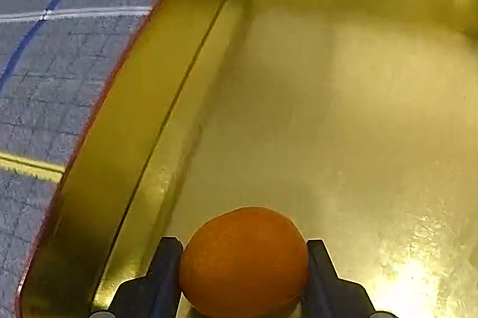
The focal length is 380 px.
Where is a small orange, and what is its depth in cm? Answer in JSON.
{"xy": [243, 266], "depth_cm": 9.9}
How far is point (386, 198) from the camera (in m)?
0.142
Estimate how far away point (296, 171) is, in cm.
15.3
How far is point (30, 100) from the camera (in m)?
0.194
